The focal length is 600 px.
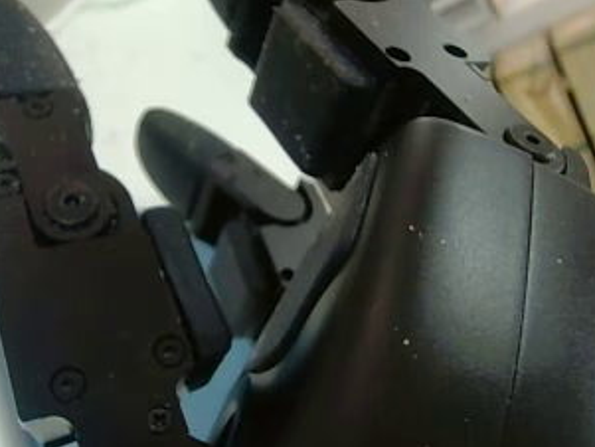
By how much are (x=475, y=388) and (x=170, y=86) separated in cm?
45.1

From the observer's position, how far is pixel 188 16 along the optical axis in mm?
538

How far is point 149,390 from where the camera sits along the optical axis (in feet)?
0.234

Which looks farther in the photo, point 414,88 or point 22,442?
point 22,442

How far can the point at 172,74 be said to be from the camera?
1.591 ft

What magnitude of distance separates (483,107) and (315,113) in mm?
25

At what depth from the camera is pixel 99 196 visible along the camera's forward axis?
0.266ft

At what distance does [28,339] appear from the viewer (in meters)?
0.071

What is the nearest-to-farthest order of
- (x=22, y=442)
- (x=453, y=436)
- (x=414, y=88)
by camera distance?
(x=453, y=436) → (x=414, y=88) → (x=22, y=442)

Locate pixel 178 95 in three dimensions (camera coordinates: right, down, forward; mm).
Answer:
(-97, -103, 483)

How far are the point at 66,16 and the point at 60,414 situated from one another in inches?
15.58

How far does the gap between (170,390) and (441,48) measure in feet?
0.219

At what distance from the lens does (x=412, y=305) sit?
62 mm

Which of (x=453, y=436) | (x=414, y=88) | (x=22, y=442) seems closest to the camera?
(x=453, y=436)

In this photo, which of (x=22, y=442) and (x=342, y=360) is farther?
(x=22, y=442)

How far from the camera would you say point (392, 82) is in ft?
0.300

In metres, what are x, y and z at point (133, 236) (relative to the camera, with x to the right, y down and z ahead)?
(-0.023, 0.002, 0.080)

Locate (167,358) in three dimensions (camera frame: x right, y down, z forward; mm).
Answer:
(-17, 17, 74)

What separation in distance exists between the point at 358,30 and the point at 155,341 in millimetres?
55

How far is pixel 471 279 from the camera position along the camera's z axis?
0.065 m

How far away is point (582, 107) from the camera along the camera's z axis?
308.3 cm
